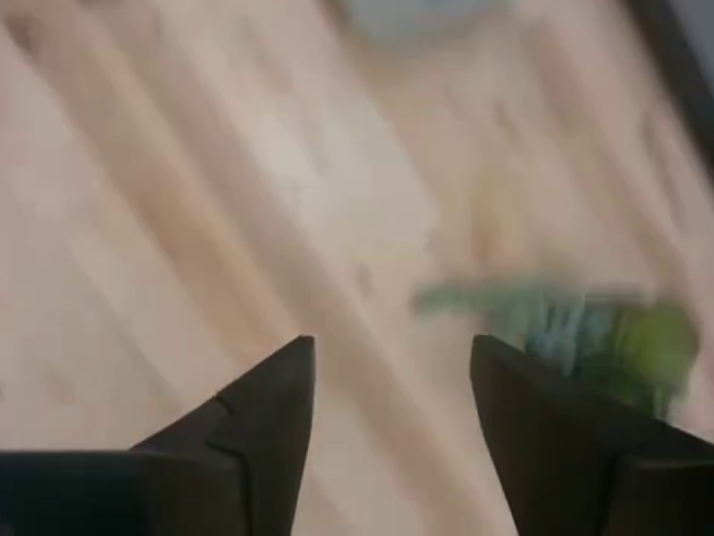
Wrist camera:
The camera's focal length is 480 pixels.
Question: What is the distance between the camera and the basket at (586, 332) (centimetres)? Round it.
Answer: 30 cm

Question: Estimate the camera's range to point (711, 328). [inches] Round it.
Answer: 16 in

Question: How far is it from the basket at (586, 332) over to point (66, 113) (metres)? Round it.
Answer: 0.35 m

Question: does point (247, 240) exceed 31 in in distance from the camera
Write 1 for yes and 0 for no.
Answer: 0

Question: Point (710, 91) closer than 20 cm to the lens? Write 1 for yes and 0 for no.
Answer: 0

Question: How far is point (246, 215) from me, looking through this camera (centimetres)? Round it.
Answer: 32 cm

